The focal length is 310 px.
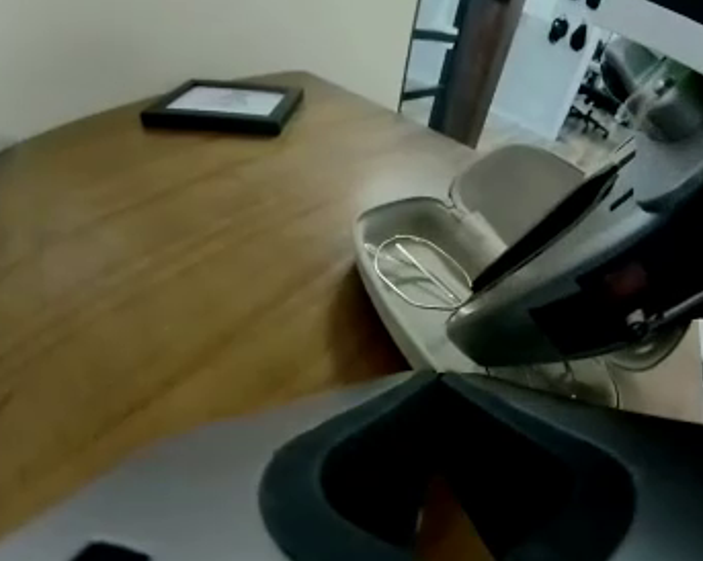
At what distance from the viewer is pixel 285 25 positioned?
1.232ft

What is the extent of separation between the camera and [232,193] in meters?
0.231

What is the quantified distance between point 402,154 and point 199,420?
0.889 feet

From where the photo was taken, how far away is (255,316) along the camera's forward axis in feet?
0.555

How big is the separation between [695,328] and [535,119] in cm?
306.9

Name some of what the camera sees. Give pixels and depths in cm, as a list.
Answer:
- case (412, 265): 19.0 cm

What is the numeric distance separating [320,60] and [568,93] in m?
2.785

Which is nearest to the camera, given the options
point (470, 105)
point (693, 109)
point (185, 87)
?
point (693, 109)

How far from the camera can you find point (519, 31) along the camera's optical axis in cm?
195.1

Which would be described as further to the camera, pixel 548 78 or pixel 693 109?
pixel 548 78

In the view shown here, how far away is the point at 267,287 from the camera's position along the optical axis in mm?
181

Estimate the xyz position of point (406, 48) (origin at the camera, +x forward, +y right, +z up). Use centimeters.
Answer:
(54.0, 9.6, 49.7)

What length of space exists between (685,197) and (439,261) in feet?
0.509

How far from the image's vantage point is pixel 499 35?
0.829 m

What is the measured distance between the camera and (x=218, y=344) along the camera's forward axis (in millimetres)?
158

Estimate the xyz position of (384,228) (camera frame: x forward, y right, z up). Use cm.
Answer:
(19.7, 2.1, 3.3)

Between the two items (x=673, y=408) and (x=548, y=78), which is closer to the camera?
(x=673, y=408)

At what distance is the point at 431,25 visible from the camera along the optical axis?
68.1cm
